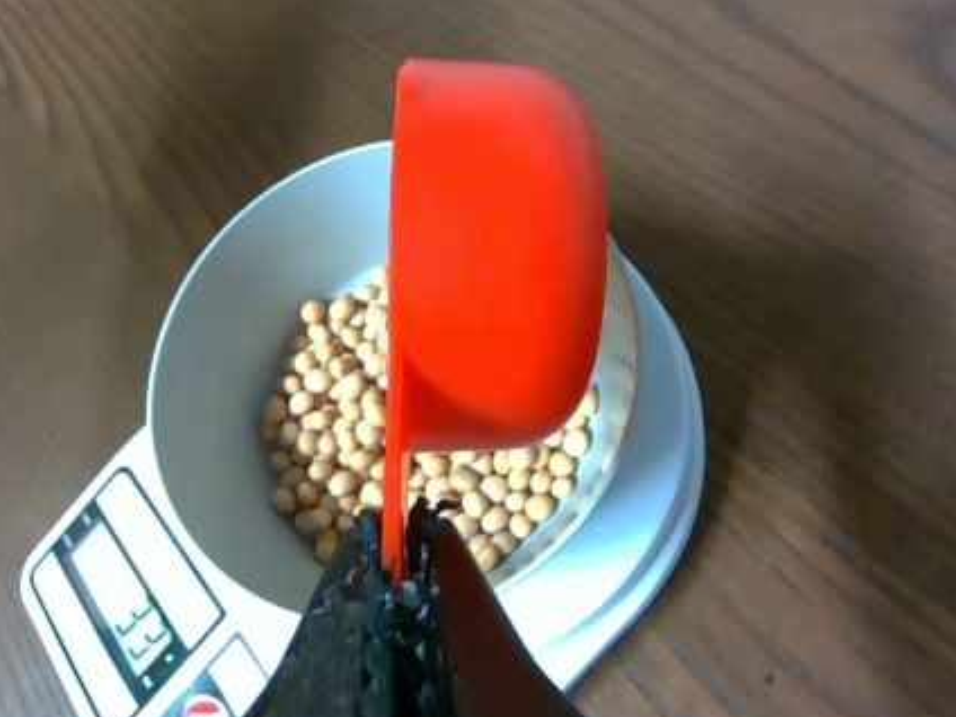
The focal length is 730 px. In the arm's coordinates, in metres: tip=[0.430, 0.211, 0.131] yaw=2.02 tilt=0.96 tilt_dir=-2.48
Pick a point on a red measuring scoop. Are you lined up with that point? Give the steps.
Red measuring scoop: pixel (499, 260)
Going straight down, the gripper lands at: (516, 662)
Gap right in the image ≈ 0.020 m (measured in the arm's xy plane; from this camera angle, the point appears left of the landing spot)
Gap up in the image ≈ 0.038 m
Image right, in the arm's axes = (cos(yaw), sin(yaw)) = (cos(2.02), sin(2.02)) = (-0.434, 0.901)
Image up, in the arm's axes = (-sin(yaw), cos(yaw)) = (-0.901, -0.434)
Move = gap right · image right + gap up · image up = 0.020 · (-0.434, 0.901) + 0.038 · (-0.901, -0.434) = (-0.043, 0.002) m
New position = tip + move = (0.430, 0.211) + (-0.043, 0.002) = (0.387, 0.213) m
Length of the move = √((-0.043)² + 0.002²) = 0.043 m
Lined up (within 0.02 m)? 0.043 ≥ 0.02, so no
